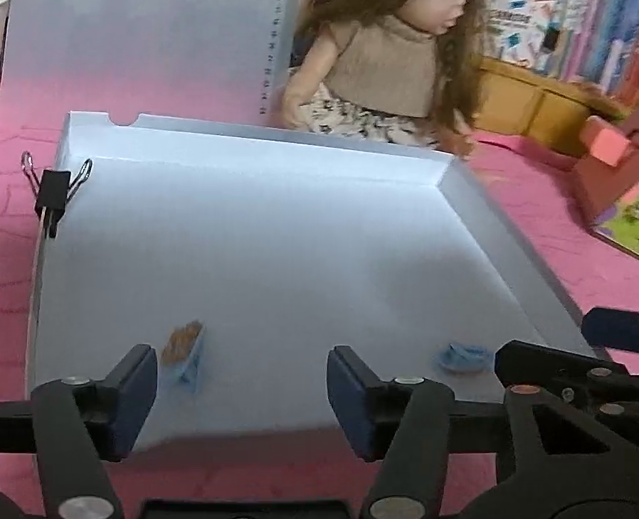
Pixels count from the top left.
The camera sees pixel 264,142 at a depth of 356 millimeters.
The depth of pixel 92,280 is 242 millimeters.
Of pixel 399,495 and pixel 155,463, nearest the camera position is pixel 399,495.
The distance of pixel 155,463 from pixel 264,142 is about 237 millimeters.
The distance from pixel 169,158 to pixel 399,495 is 307 millimeters.
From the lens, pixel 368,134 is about 458 millimeters away.
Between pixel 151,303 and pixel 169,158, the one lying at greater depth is pixel 169,158.
